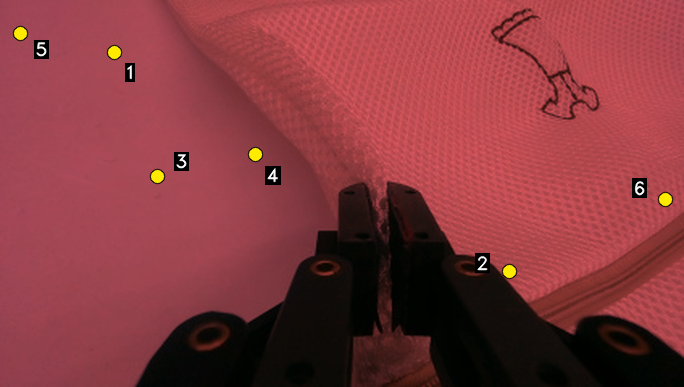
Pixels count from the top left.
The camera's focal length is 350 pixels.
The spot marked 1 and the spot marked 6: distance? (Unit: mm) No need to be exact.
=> 303 mm
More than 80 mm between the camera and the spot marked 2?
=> yes
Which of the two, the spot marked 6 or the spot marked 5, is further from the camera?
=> the spot marked 5
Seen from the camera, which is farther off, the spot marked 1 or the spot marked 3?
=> the spot marked 1
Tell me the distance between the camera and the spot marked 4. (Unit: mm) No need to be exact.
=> 170 mm
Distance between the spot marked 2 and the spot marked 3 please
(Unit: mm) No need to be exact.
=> 154 mm
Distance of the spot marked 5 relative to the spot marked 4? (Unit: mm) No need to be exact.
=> 170 mm
